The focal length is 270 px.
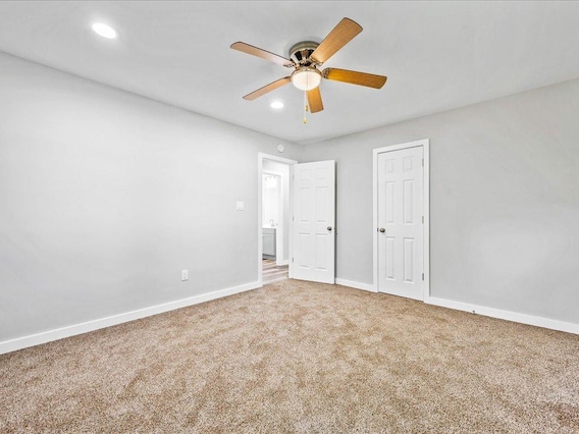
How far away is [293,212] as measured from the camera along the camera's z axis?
16.3 feet

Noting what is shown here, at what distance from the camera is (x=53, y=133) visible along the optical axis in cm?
248

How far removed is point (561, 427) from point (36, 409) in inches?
116

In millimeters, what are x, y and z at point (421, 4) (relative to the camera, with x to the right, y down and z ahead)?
(833, -1340, 1716)

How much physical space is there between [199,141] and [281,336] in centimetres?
260

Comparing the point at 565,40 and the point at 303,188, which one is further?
the point at 303,188

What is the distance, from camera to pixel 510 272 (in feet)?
9.76

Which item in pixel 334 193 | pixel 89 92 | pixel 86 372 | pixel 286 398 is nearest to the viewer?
pixel 286 398

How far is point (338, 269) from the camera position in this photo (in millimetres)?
4542

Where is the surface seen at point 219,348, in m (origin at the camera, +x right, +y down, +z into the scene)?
(-0.59, 1.12, 2.31)

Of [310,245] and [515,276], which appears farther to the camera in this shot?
[310,245]

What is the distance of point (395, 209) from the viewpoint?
3.90 metres

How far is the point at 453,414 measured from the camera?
154 centimetres

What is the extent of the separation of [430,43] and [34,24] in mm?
2904

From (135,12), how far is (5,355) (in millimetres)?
2821

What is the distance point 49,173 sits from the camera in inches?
96.8

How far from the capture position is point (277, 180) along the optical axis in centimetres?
645

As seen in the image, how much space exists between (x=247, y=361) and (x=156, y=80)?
2731 millimetres

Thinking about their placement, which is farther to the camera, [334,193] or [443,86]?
[334,193]

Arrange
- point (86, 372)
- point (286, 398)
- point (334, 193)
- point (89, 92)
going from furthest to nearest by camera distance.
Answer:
1. point (334, 193)
2. point (89, 92)
3. point (86, 372)
4. point (286, 398)

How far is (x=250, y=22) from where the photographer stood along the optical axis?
6.19ft

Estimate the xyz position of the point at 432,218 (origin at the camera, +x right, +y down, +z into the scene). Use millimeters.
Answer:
(1864, 20, 3541)

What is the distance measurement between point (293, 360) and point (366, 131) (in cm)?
343
